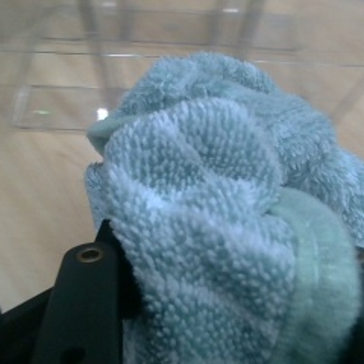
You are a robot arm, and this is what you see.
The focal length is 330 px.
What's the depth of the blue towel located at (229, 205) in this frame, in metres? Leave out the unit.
0.07
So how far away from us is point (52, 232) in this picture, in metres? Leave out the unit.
0.22
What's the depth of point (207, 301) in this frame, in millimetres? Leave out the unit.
71
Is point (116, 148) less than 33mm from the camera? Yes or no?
no
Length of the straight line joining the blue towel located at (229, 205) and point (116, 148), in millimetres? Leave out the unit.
31
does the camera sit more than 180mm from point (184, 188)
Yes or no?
no
